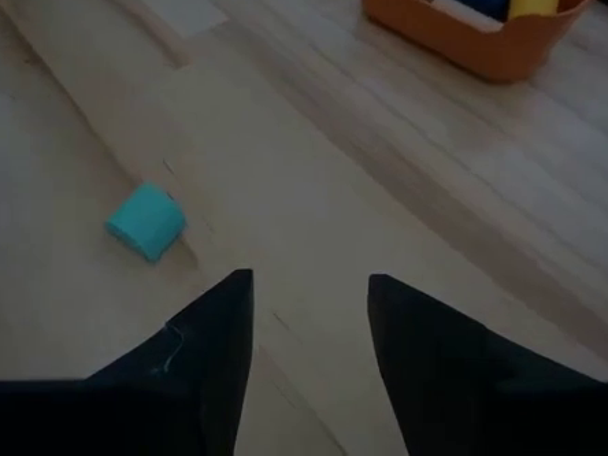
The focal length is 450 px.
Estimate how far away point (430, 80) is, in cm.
31.0
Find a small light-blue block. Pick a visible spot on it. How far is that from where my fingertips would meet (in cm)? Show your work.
Where the fingertips would meet: at (318, 289), depth ~ 10.9 cm
Small light-blue block: at (147, 223), depth ~ 22.9 cm
Forward = object depth - fingertip depth = 22.9 - 10.9 = 12.0 cm
Right of the fingertips ~ -7.6 cm
Down from the fingertips ~ -1.3 cm
Straight-line distance = sqrt(forward**2 + right**2 + down**2) = sqrt(12.0**2 + (-7.6)**2 + (-1.3)**2) = 14.3 cm
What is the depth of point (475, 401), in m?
0.060
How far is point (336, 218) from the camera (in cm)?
24.9
